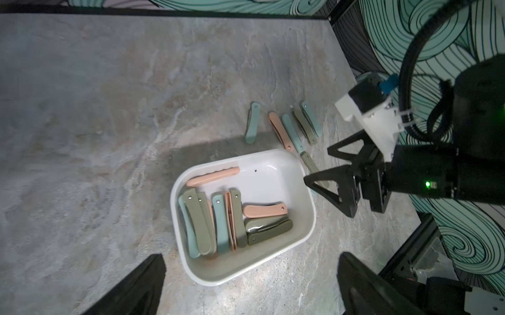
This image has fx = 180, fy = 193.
### Is the white rounded plastic storage box at [269, 179] positioned to the left or right of the gripper in this frame?
Right

### Determine the axial distance between the fingertips and the white rounded plastic storage box at [269, 179].
26.5 centimeters

